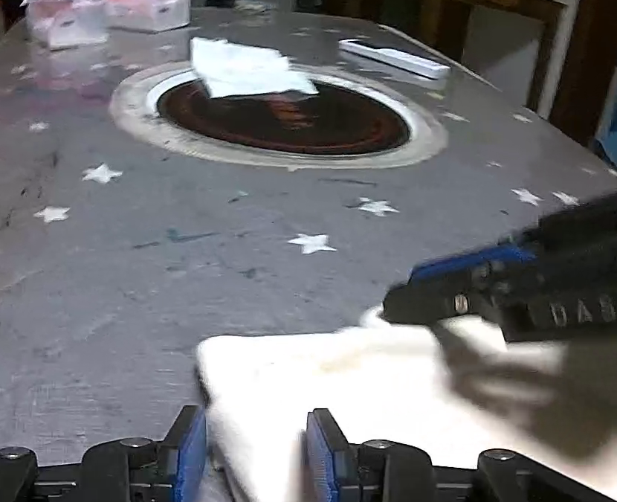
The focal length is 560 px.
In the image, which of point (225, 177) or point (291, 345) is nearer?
point (291, 345)

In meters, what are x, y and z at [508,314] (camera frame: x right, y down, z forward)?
(0.065, 0.019, 0.169)

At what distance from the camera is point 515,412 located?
0.203 meters

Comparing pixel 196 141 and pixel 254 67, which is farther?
pixel 254 67

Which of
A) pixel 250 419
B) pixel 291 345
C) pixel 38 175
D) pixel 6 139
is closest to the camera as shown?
pixel 250 419

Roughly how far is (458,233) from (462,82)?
45.9 centimetres

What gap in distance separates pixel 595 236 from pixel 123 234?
0.237 m

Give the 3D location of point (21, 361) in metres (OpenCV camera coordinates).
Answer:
(-0.118, 0.045, 0.204)

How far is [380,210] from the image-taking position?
35.9cm

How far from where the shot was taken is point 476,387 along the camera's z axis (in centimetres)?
21.0

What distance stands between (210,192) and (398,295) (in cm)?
16.6

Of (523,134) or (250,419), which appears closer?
(250,419)

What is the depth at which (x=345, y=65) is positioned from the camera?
2.293 feet

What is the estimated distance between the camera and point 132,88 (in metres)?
0.519

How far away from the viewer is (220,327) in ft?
0.794

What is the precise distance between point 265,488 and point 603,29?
2.756m

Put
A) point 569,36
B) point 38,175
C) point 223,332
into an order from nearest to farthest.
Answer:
1. point 223,332
2. point 38,175
3. point 569,36

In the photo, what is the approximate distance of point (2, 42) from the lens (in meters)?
0.689

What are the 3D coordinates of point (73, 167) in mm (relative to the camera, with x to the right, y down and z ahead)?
(-162, -60, 357)

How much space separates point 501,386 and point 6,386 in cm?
20.1

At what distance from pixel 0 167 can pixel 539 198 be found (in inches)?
16.37

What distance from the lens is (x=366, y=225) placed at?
13.32 inches

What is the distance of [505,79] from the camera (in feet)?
9.180
